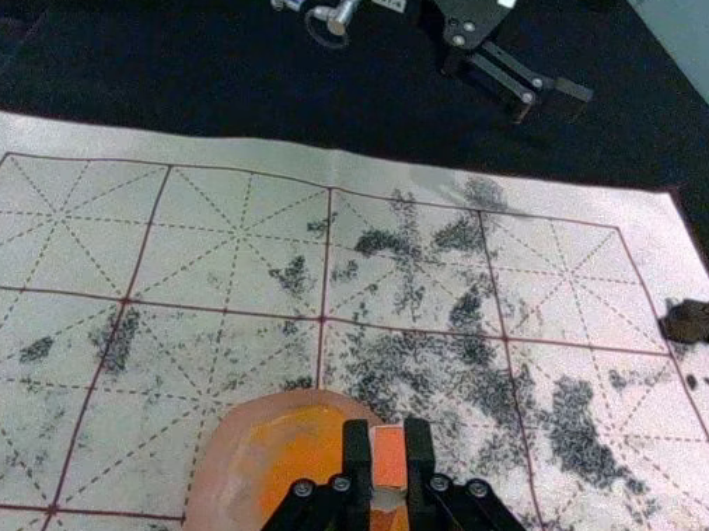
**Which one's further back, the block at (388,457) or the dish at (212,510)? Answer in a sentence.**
The dish, it's more distant.

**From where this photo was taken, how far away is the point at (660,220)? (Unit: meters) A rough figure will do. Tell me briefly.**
About 0.38 m from the camera.

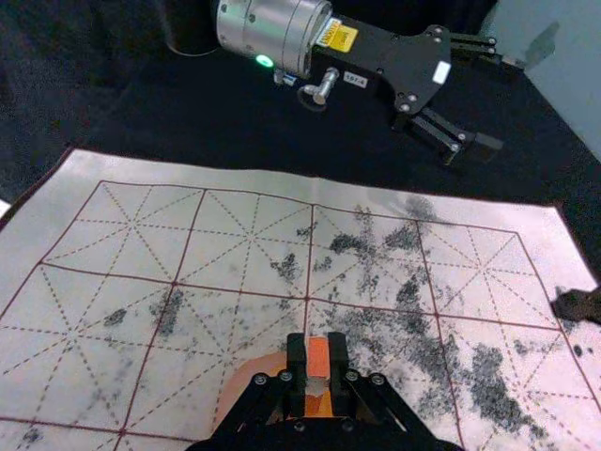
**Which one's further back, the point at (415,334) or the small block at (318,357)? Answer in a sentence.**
The point at (415,334), it's more distant.

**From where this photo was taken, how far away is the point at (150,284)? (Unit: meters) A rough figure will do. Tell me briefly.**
About 0.27 m from the camera.

